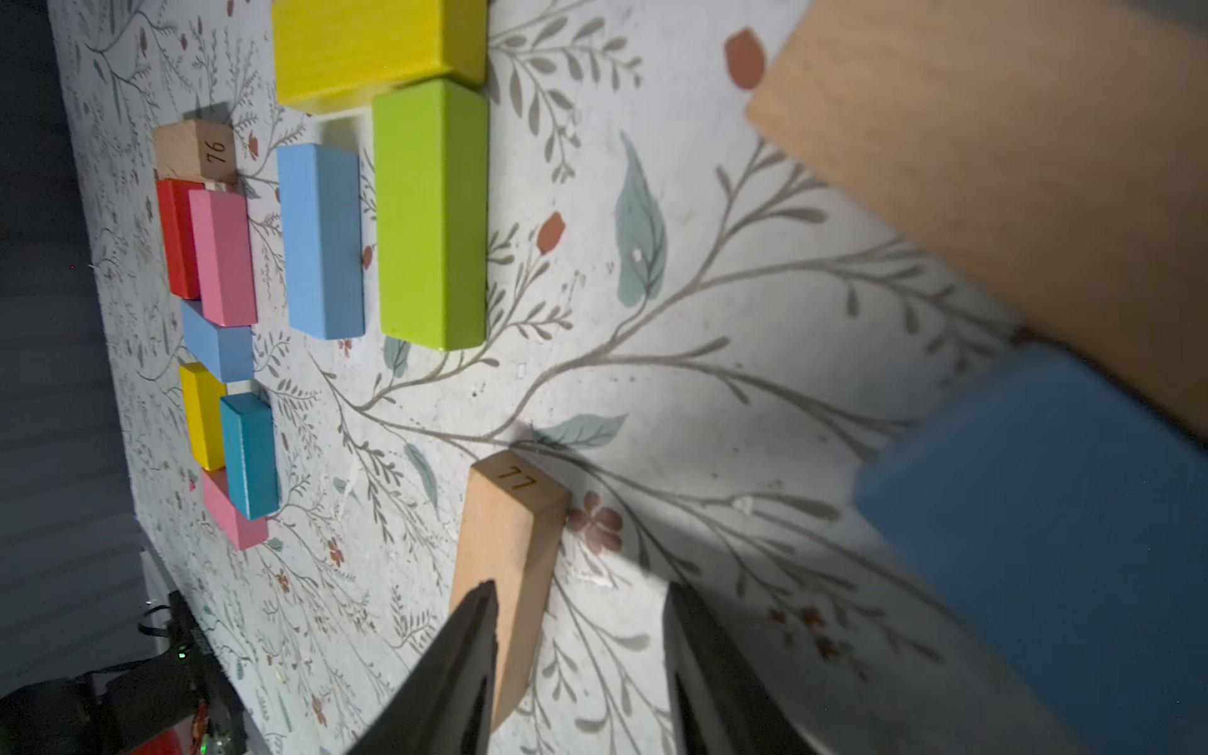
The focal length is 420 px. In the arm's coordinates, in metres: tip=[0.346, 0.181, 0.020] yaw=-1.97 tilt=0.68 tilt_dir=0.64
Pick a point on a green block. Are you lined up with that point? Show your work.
Green block: pixel (430, 119)
Spot straight below the gripper: (619, 580)
Error right in the image: about -0.044 m
Error up in the image: about 0.103 m
Image right, in the arm's axes = (cos(yaw), sin(yaw)) = (cos(-1.97), sin(-1.97)) = (-0.389, -0.921)
Image up, in the arm's axes = (-sin(yaw), cos(yaw)) = (0.921, -0.389)
Move = error right * image right + error up * image up = -0.044 * (-0.389, -0.921) + 0.103 * (0.921, -0.389) = (0.112, 0.000) m
Goal = tip + move = (0.346, 0.181) + (0.112, 0.000) = (0.458, 0.181) m
Distance to move = sqrt(0.112^2 + 0.000^2) = 0.112 m
Lined up (within 0.02 m)? 0.112 >= 0.02, so no
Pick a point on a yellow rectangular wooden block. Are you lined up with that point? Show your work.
Yellow rectangular wooden block: pixel (354, 48)
Spot straight below the gripper: (619, 580)
Error right in the image: about -0.074 m
Error up in the image: about 0.127 m
Image right, in the arm's axes = (cos(yaw), sin(yaw)) = (cos(-1.97), sin(-1.97)) = (-0.389, -0.921)
Image up, in the arm's axes = (-sin(yaw), cos(yaw)) = (0.921, -0.389)
Move = error right * image right + error up * image up = -0.074 * (-0.389, -0.921) + 0.127 * (0.921, -0.389) = (0.146, 0.019) m
Goal = tip + move = (0.346, 0.181) + (0.146, 0.019) = (0.492, 0.200) m
Distance to move = sqrt(0.146^2 + 0.019^2) = 0.147 m
Lined up (within 0.02 m)? 0.147 >= 0.02, so no
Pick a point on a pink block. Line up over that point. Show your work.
Pink block: pixel (220, 211)
Spot straight below the gripper: (619, 580)
Error right in the image: about -0.212 m
Error up in the image: about 0.103 m
Image right, in the arm's axes = (cos(yaw), sin(yaw)) = (cos(-1.97), sin(-1.97)) = (-0.389, -0.921)
Image up, in the arm's axes = (-sin(yaw), cos(yaw)) = (0.921, -0.389)
Move = error right * image right + error up * image up = -0.212 * (-0.389, -0.921) + 0.103 * (0.921, -0.389) = (0.177, 0.155) m
Goal = tip + move = (0.346, 0.181) + (0.177, 0.155) = (0.523, 0.336) m
Distance to move = sqrt(0.177^2 + 0.155^2) = 0.235 m
Lined up before the move (within 0.02 m)? 0.235 >= 0.02, so no
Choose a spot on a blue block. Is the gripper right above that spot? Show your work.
Blue block: pixel (316, 171)
Spot straight below the gripper: (619, 580)
Error right in the image: about -0.104 m
Error up in the image: about 0.103 m
Image right, in the arm's axes = (cos(yaw), sin(yaw)) = (cos(-1.97), sin(-1.97)) = (-0.389, -0.921)
Image up, in the arm's axes = (-sin(yaw), cos(yaw)) = (0.921, -0.389)
Move = error right * image right + error up * image up = -0.104 * (-0.389, -0.921) + 0.103 * (0.921, -0.389) = (0.135, 0.056) m
Goal = tip + move = (0.346, 0.181) + (0.135, 0.056) = (0.481, 0.237) m
Distance to move = sqrt(0.135^2 + 0.056^2) = 0.146 m
Lined up (within 0.02 m)? 0.146 >= 0.02, so no
